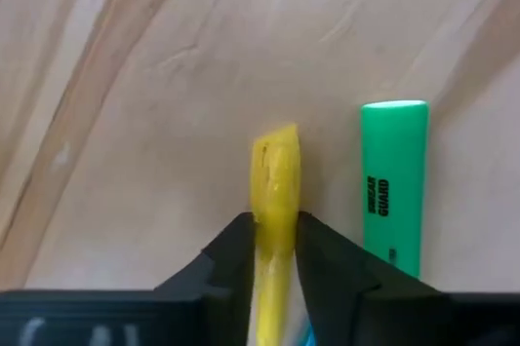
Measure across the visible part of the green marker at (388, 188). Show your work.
Real size ~ 1.7 cm
Endpoints: (363, 188), (423, 188)
Size in pixels = 423 - 363 = 60 px
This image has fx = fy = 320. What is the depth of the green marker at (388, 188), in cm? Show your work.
Depth = focal length * real size / size in pixels = 320 * 1.7 / 60 = 9.1 cm
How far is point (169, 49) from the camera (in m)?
0.095
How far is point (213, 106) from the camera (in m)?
0.100
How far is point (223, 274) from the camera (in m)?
0.063
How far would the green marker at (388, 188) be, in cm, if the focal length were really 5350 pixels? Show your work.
Depth = focal length * real size / size in pixels = 5350 * 1.7 / 60 = 151.6 cm
